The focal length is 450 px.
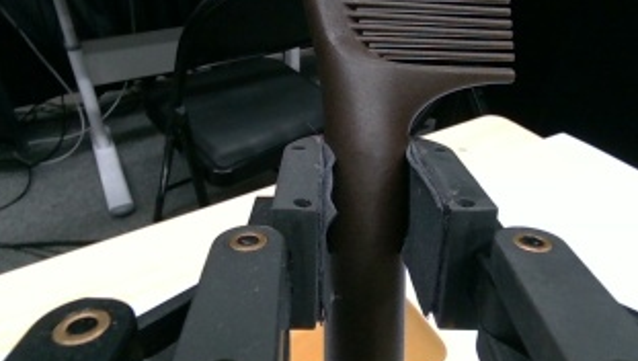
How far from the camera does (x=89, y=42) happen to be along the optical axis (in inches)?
55.93

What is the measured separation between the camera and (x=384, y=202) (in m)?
0.102

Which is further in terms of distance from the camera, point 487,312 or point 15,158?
point 15,158

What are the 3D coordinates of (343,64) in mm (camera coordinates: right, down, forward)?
(6, -26, 101)

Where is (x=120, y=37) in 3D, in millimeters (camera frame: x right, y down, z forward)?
(-644, -462, 1453)

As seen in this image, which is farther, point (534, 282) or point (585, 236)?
point (585, 236)

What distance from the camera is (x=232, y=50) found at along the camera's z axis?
785mm

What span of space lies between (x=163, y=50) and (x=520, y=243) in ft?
5.266

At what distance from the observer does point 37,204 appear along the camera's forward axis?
1.406 meters

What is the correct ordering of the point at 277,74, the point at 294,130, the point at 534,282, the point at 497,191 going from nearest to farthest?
the point at 534,282
the point at 497,191
the point at 294,130
the point at 277,74

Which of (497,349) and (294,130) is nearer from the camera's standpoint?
(497,349)

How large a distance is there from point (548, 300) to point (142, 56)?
1.616m

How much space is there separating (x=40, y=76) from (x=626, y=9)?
1.759 meters

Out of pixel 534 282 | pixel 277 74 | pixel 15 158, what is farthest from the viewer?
pixel 15 158

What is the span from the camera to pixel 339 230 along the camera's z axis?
0.337 ft

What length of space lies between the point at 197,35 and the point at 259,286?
0.696 m

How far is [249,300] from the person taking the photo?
0.062 m

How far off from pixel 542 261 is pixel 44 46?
1.771m

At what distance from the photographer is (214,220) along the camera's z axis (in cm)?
42.2

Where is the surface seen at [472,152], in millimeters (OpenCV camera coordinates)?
(183, -33, 522)

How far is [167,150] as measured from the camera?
1.012 metres

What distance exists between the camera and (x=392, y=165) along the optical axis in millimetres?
102

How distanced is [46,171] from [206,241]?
1.414 metres
